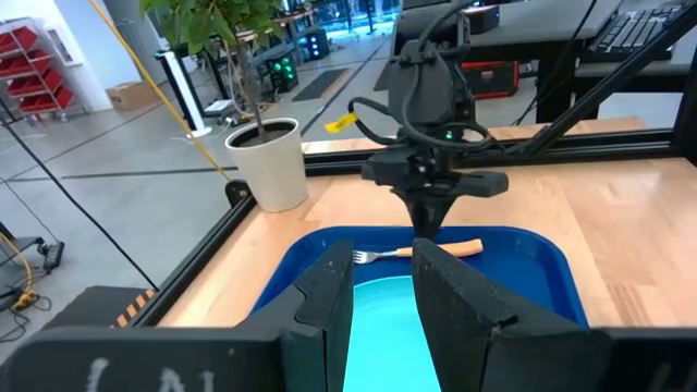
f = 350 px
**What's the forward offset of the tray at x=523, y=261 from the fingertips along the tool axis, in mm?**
280 mm

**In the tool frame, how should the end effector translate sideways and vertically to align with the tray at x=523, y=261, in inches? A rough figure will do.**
8 in right and 6 in down

